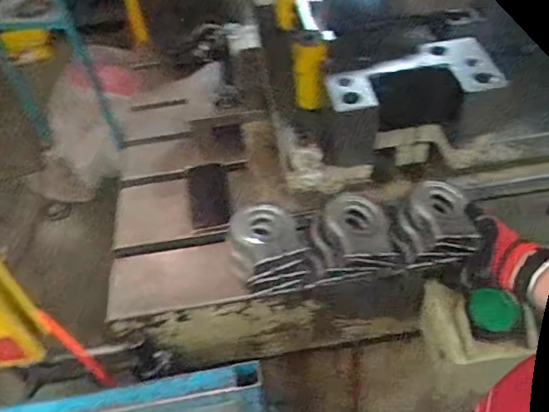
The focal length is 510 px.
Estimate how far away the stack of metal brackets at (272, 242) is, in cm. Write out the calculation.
Edges: (267, 202), (267, 292)
Actual size ≈ 13.8 cm
Size in pixels = 292 - 202 = 90 px
Depth = focal length × actual size / size in pixels = 510 × 13.8 / 90 = 78.2 cm
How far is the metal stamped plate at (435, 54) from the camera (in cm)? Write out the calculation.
Edges: (325, 86), (492, 61)
Actual size ≈ 23.7 cm
Size in pixels = √((492 - 325)² + (86 - 61)²) = 169 px
Depth = focal length × actual size / size in pixels = 510 × 23.7 / 169 = 71.5 cm
